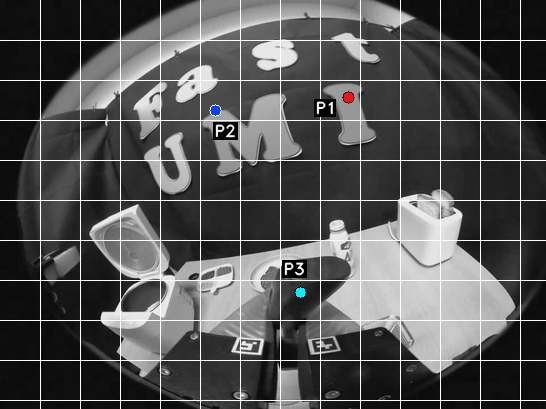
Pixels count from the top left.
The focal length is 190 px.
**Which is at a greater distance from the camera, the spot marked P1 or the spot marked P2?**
The spot marked P2.

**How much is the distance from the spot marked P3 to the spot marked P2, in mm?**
825 mm.

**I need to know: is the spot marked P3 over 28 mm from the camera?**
Yes.

